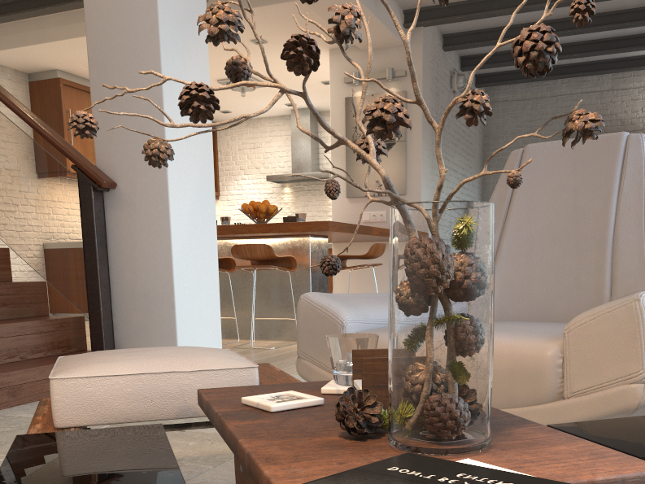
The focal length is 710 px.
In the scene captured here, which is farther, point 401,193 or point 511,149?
point 511,149

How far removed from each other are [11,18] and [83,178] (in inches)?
163

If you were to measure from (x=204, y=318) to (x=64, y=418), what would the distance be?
8.73 ft

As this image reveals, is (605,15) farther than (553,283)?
Yes

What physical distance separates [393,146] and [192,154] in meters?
3.98

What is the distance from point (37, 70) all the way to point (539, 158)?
7493mm

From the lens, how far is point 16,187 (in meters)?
4.06

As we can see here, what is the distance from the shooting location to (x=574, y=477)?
0.67m

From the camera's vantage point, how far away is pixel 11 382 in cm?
313

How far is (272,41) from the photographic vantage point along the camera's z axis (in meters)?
7.70

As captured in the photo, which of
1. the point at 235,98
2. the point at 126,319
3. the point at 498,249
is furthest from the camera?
the point at 235,98

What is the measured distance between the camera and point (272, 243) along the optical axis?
19.2 ft

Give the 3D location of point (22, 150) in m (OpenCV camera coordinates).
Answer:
(-1.61, -0.47, 4.04)

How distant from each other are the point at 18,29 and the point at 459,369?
8058 mm

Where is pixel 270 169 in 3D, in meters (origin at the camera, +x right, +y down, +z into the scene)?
(-0.79, -1.06, 11.29)

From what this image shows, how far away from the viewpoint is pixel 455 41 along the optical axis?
8327 millimetres

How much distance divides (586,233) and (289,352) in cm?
305

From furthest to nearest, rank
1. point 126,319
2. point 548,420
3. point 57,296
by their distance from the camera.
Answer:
point 57,296 > point 126,319 > point 548,420

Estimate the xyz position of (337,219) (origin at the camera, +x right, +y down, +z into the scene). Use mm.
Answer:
(159, -232, 7897)

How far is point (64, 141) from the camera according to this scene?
13.0 ft

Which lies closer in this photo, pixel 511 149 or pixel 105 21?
pixel 105 21

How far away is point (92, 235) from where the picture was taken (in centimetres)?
381

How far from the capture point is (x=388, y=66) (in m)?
7.72
